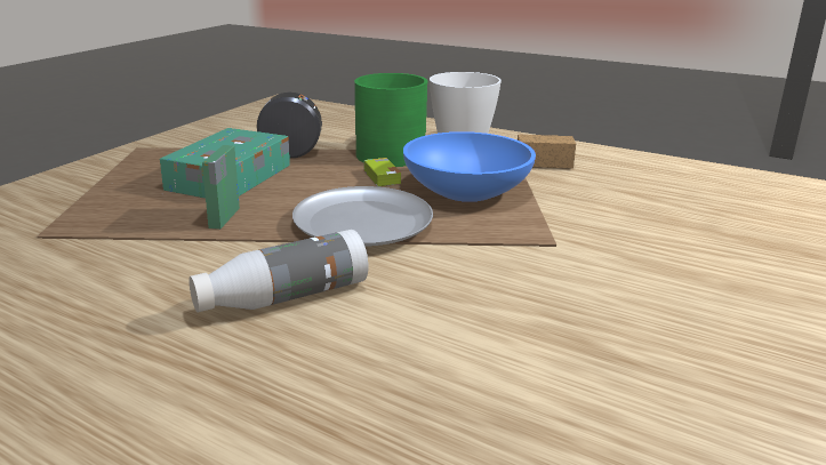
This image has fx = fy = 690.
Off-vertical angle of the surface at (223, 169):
0°
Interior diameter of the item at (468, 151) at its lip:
14.2 centimeters
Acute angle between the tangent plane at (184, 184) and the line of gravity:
0°
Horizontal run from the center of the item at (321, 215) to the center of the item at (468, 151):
15.2 centimeters
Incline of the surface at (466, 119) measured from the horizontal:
79°
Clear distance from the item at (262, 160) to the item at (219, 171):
1.4 centimeters
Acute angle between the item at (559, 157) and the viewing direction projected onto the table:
86°
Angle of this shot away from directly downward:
65°
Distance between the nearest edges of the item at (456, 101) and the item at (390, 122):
1.1 centimeters
